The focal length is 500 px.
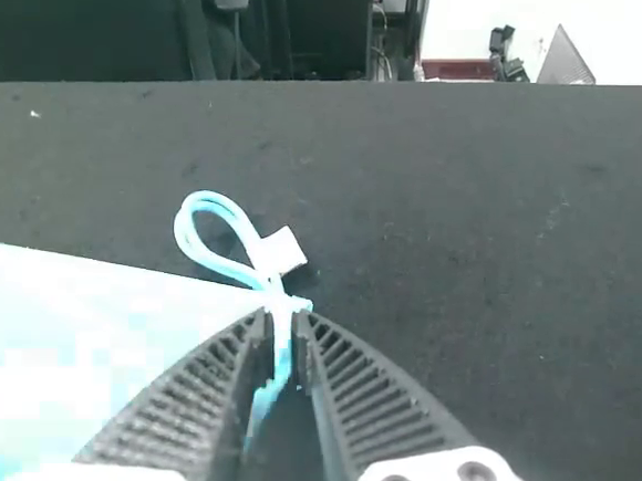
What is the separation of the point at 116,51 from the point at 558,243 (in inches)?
24.48

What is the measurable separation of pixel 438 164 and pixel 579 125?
106 millimetres

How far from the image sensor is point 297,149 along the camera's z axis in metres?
0.350

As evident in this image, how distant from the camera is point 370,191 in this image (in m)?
0.320

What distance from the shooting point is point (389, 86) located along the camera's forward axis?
15.35 inches

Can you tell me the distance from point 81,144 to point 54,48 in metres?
0.386

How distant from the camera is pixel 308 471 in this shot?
21.9 cm

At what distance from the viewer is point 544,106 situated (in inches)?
14.32

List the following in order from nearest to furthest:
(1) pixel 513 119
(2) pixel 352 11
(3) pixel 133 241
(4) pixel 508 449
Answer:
(4) pixel 508 449
(3) pixel 133 241
(1) pixel 513 119
(2) pixel 352 11

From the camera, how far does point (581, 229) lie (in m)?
0.292

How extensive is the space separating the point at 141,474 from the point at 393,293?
0.206 metres

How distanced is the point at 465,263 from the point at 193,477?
0.746ft

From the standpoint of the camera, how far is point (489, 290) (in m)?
0.269

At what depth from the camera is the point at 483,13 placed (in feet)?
5.240

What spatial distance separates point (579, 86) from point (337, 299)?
0.849 feet

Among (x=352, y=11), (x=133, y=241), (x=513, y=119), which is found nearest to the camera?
(x=133, y=241)

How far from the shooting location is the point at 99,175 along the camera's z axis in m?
0.345

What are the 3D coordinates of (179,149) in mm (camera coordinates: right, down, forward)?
(-101, -65, 357)

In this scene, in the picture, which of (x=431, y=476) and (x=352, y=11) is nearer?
(x=431, y=476)

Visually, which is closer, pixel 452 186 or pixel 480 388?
pixel 480 388

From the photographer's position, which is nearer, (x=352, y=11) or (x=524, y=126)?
(x=524, y=126)

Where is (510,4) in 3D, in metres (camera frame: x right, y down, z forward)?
(0.582, -0.724, 1.544)

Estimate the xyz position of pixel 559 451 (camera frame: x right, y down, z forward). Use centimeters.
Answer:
(10.2, 9.1, 21.8)
